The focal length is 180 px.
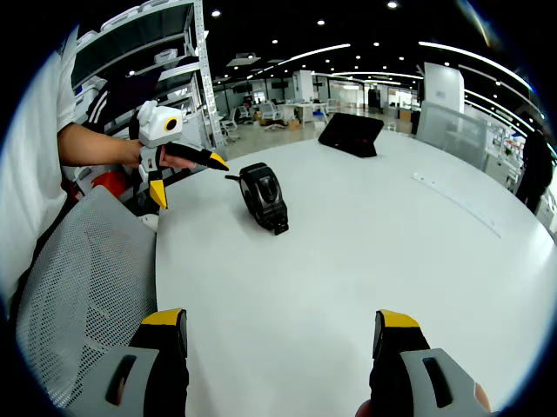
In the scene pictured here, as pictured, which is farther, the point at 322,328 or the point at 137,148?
the point at 137,148

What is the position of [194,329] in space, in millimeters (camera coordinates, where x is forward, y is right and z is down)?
(157, -93, 116)

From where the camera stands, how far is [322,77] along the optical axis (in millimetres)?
4326

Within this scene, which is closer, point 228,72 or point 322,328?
point 322,328

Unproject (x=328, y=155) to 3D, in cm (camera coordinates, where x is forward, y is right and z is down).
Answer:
(51.1, 14.1, -19.8)

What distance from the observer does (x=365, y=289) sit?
0.583ft

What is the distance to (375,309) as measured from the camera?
0.514ft

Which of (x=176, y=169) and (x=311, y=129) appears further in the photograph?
(x=311, y=129)

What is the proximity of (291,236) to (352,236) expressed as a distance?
8.6 cm

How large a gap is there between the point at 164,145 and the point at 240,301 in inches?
11.92

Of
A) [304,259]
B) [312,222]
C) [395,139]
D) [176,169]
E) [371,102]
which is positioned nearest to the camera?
[304,259]

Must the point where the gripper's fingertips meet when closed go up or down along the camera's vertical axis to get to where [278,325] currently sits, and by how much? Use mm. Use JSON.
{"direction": "down", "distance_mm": 40}

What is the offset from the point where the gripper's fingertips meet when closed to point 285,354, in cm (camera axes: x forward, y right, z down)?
(1.0, 0.0, 5.9)

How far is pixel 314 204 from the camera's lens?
314 mm

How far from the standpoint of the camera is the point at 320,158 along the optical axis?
19.46 inches

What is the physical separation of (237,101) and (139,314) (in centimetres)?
608.3

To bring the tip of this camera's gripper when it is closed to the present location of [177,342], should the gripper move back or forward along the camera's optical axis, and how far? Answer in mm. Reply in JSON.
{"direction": "back", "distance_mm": 57}

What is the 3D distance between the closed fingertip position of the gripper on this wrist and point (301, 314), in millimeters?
55

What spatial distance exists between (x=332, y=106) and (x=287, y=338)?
18.616 ft

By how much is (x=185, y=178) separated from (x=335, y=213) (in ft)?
1.525

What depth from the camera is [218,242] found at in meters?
0.264

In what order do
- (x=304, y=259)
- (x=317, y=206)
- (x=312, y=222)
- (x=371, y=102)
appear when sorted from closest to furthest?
(x=304, y=259) < (x=312, y=222) < (x=317, y=206) < (x=371, y=102)

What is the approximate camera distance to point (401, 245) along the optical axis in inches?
8.56

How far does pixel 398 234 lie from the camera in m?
0.235

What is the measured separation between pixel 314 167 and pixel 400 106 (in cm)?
596.6

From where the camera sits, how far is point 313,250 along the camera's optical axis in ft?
0.765

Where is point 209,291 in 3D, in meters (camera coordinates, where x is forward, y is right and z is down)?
(0.198, -0.086, 0.084)
